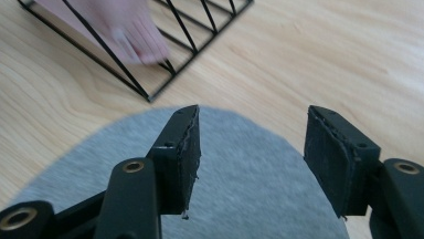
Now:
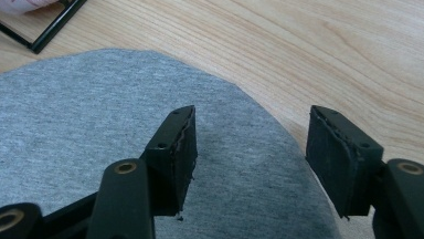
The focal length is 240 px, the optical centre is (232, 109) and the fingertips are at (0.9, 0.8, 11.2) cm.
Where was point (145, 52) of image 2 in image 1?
[225, 110]
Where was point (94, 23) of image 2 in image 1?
[189, 87]
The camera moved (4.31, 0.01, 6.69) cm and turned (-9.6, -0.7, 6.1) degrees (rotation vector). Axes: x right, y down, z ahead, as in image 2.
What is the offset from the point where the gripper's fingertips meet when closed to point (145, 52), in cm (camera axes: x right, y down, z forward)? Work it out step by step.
Same point in image 1: (225, 110)
Lens distortion: small
Corrected for the turn = (225, 110) rotated by (9.6, 0.7, -6.1) degrees = (226, 70)
Disparity in x = 226 - 145 = 81 px
Pixels from centre = 226 - 232 = -6 px
Depth = (focal length · move right - pixels from centre · move ahead) / disparity = (240 · 4.31 - (-6) · 6.69) / 81 = (1034.4 - (-40.14)) / 81 = 1074.54 / 81 = 13.3 cm
Right of the camera = (x - centre x) · depth / focal length = (145 - 232) · 13.3 / 240 = -4.8 cm
Down from the camera = (y - centre y) · depth / focal length = (52 - 109) · 13.3 / 240 = -3.2 cm
From the fingertips = (right, down, depth) - fingertips = (-4.8, -3.2, 13.3) - (0.9, 0.8, 11.2) = (-5.7, -4.0, 2.1) cm
Between the fingers? no
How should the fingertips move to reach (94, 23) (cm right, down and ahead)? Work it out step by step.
Same point in image 1: (189, 87)
Lens distortion: small
Corrected for the turn = (189, 87) rotated by (9.6, 0.7, -6.1) degrees = (187, 50)
Disparity in x = 187 - 94 = 93 px
Pixels from centre = 187 - 232 = -45 px
Depth = (focal length · move right - pixels from centre · move ahead) / disparity = (240 · 4.31 - (-45) · 6.69) / 93 = (1034.4 - (-301.05)) / 93 = 1335.45 / 93 = 14.4 cm
Right of the camera = (x - centre x) · depth / focal length = (94 - 232) · 14.4 / 240 = -8.3 cm
Down from the camera = (y - centre y) · depth / focal length = (23 - 109) · 14.4 / 240 = -5.2 cm
From the fingertips = (right, down, depth) - fingertips = (-8.3, -5.2, 14.4) - (0.9, 0.8, 11.2) = (-9.2, -6.0, 3.2) cm
Between the fingers? no
